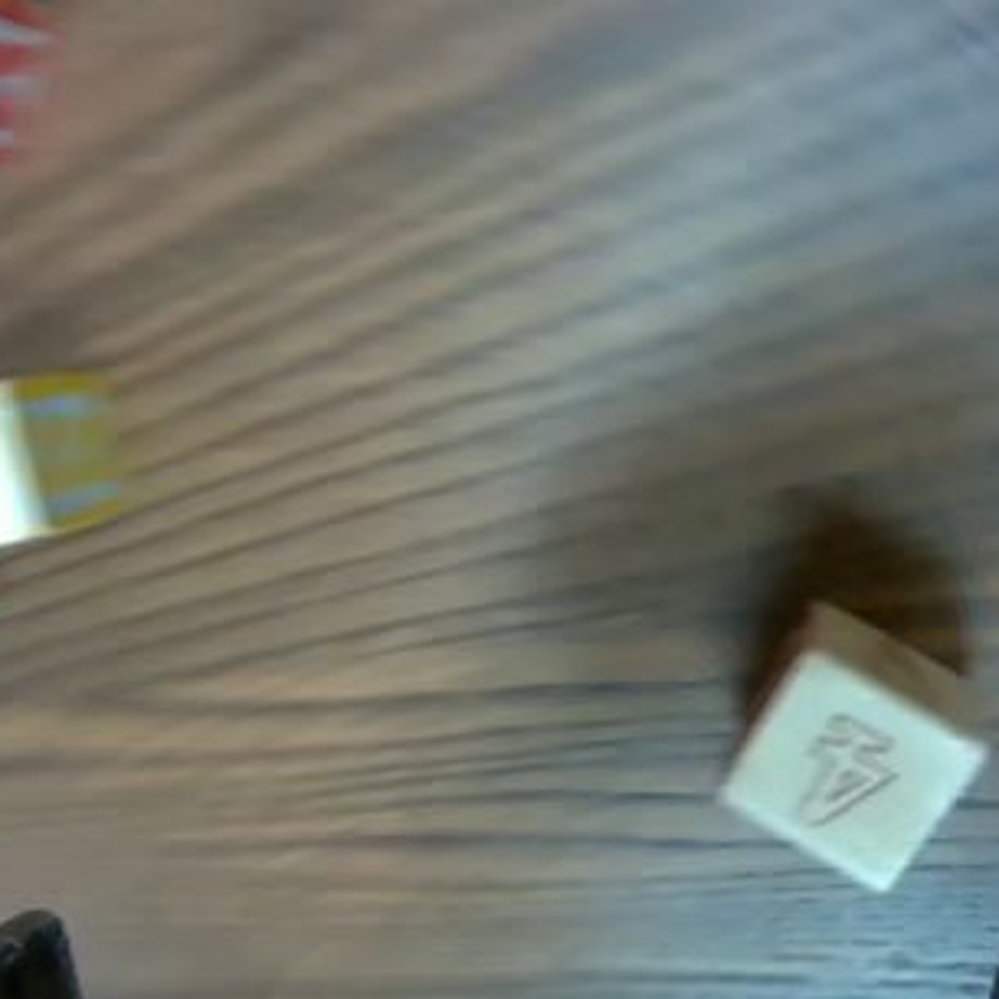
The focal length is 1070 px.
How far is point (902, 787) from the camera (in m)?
0.157
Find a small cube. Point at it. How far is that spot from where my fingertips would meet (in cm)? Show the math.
Where the fingertips would meet: at (525, 976), depth ≈ 9.5 cm
Small cube: at (859, 754), depth ≈ 15.8 cm
Forward = object depth - fingertip depth = 15.8 - 9.5 = 6.3 cm
Right of the fingertips ≈ 5.0 cm
Down from the fingertips ≈ -1.0 cm
Distance = √(forward² + right² + down²) = √(6.3² + 5.0² + (-1.0)²) = 8.1 cm
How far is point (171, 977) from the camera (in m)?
0.250
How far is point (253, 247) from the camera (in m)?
0.200
